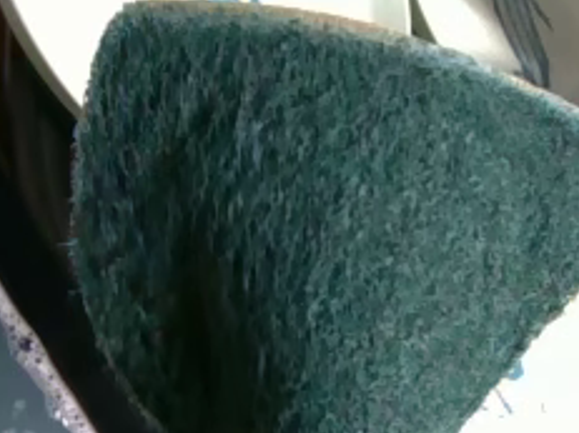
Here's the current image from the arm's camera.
In terms of distance to the camera, which is greater: the spot at pixel (109, 391) or the spot at pixel (119, 98)? spot at pixel (109, 391)
From the spot at pixel (537, 236), how far is the green sponge at pixel (354, 254)? Give it in centimetres. 2
What's the camera depth reading for the green sponge at pixel (354, 254)? Give it in centimetres. 8
Guess how far the spot at pixel (537, 236) is from the lens. Give it in centimetres. 8
Guess how far the spot at pixel (364, 176) is from the lens. Give it in centimetres. 8
Estimate the camera's range to the spot at pixel (552, 138). Give it in centimetres. 8
I want to know how far the spot at pixel (540, 274) is from the camera. Give it in centimetres. 8
